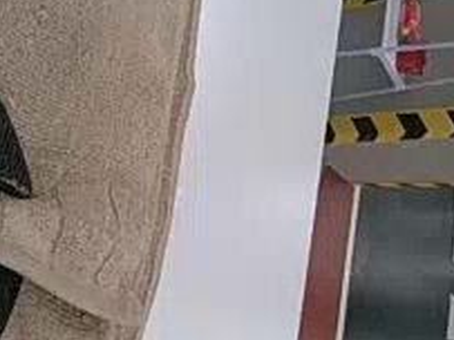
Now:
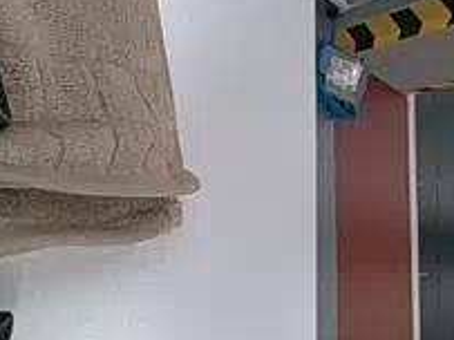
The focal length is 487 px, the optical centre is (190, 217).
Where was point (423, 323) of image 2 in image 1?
out of view
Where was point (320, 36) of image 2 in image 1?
hidden
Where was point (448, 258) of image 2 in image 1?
[367, 339]
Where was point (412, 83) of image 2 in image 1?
[361, 178]
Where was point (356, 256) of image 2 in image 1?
hidden
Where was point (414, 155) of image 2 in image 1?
[352, 241]
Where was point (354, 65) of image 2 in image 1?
hidden
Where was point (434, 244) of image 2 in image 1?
[357, 327]
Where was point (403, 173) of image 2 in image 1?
[340, 257]
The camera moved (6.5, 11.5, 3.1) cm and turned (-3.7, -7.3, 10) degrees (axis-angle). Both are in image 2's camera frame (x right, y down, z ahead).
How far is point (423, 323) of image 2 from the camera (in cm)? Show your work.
Same point in image 1: out of view, so can't triangulate
Depth by eye ≈ 280.5 cm
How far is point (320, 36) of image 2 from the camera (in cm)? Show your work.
Same point in image 1: hidden, so can't triangulate
Depth by eye ≈ 205.0 cm
